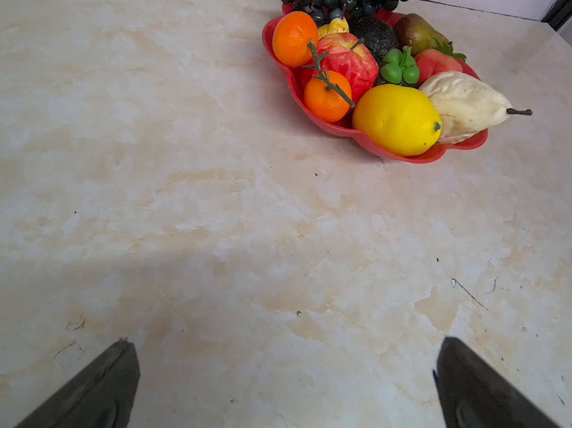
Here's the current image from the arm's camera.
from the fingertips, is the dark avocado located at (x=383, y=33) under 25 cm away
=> no
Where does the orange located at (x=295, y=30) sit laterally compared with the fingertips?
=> right 1.2 cm
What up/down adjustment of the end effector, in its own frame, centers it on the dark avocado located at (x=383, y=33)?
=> up 6.6 cm
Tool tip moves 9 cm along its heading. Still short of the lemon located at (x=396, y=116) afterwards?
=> yes
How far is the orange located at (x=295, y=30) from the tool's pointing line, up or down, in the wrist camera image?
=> up 7.4 cm
